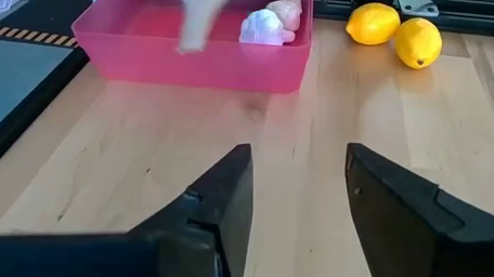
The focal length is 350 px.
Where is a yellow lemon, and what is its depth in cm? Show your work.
Location: (374, 21)
Edge pixels: (352, 13), (392, 33)
Apparent size = sqrt((392 - 352)^2 + (33 - 13)^2) = 45 px
Actual size ≈ 5.7 cm
Depth = focal length * actual size / apparent size = 350 * 5.7 / 45 = 44.3 cm
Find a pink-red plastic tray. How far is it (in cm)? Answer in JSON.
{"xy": [135, 22], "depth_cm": 50.0}
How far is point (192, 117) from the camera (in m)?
0.364
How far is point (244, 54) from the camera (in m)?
0.353
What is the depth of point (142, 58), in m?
0.378
